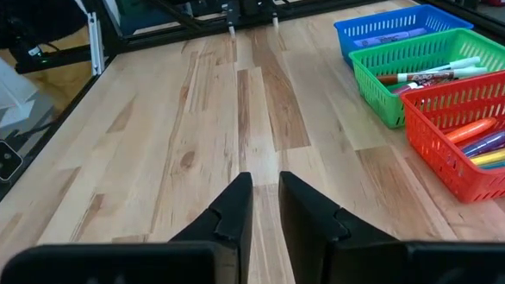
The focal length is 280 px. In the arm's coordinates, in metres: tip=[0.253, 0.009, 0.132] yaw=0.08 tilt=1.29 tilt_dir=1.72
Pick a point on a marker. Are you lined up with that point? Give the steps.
Marker: at (476, 127)
Going straight down, the gripper lands: below the picture
Offset right in the picture ≈ 0.209 m
Offset up in the picture ≈ 0.161 m
Picture right, in the arm's axes = (cos(yaw), sin(yaw)) = (cos(0.08), sin(0.08)) = (0.997, 0.080)
Picture up, in the arm's axes = (-sin(yaw), cos(yaw)) = (-0.080, 0.997)
Move = offset right · picture right + offset up · picture up = 0.209 · (0.997, 0.080) + 0.161 · (-0.080, 0.997) = (0.195, 0.177) m
Goal = tip + move = (0.253, 0.009) + (0.195, 0.177) = (0.448, 0.186) m
Distance to move = √(0.195² + 0.177²) = 0.263 m
Lined up (within 0.02 m)? 0.263 ≥ 0.02, so no
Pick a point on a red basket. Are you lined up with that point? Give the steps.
Red basket: at (445, 105)
Going straight down, the gripper lands: below the picture
Offset right in the picture ≈ 0.185 m
Offset up in the picture ≈ 0.178 m
Picture right, in the arm's axes = (cos(yaw), sin(yaw)) = (cos(0.08), sin(0.08)) = (0.997, 0.080)
Picture up, in the arm's axes = (-sin(yaw), cos(yaw)) = (-0.080, 0.997)
Move = offset right · picture right + offset up · picture up = 0.185 · (0.997, 0.080) + 0.178 · (-0.080, 0.997) = (0.170, 0.192) m
Goal = tip + move = (0.253, 0.009) + (0.170, 0.192) = (0.423, 0.201) m
Distance to move = √(0.170² + 0.192²) = 0.256 m
Lined up (within 0.02 m)? 0.256 ≥ 0.02, so no
